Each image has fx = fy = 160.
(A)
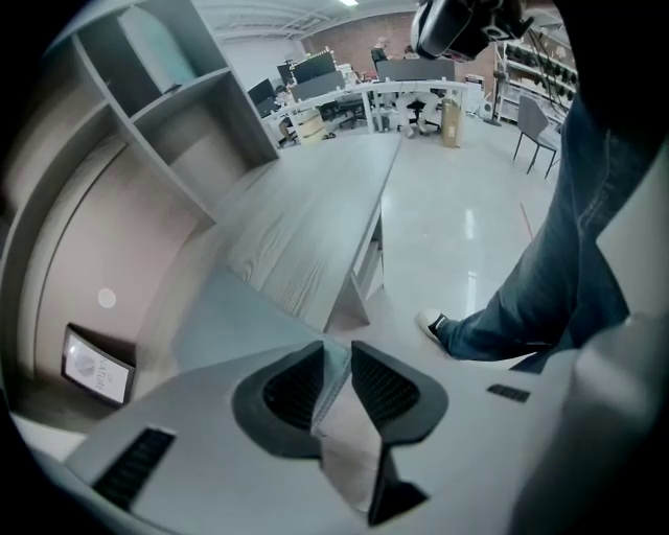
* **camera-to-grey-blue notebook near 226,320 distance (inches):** 5.7
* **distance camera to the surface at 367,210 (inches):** 7.2
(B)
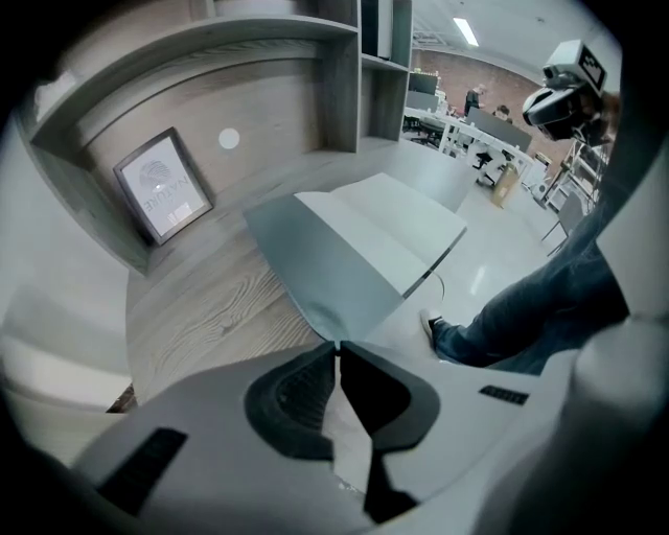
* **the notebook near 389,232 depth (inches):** 8.5
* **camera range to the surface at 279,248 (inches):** 7.7
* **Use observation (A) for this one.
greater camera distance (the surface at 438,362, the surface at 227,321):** surface at 438,362
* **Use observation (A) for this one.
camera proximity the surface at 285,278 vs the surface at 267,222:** surface at 285,278
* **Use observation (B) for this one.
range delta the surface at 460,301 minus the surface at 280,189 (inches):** 21.5
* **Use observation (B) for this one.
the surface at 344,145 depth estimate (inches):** 16.3
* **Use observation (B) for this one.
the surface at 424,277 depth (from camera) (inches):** 6.9
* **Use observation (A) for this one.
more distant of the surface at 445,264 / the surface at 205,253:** surface at 445,264
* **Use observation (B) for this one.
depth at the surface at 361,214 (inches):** 9.4
